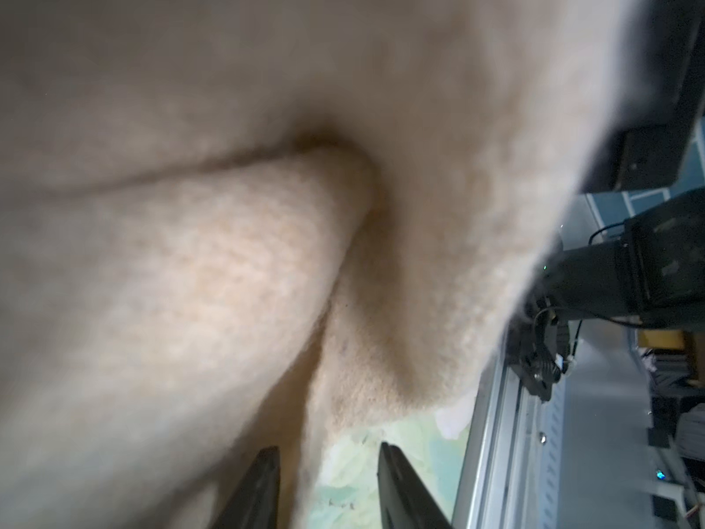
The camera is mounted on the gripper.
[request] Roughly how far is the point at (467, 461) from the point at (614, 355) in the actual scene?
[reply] About 45.1 centimetres.
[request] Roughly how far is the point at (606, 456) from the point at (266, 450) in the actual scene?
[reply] About 50.0 centimetres.
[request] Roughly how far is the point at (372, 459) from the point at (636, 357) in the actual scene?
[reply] About 69.8 centimetres.
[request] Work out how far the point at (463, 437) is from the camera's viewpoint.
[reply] About 20.5 centimetres.
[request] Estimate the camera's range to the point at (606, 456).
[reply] About 39.5 centimetres.
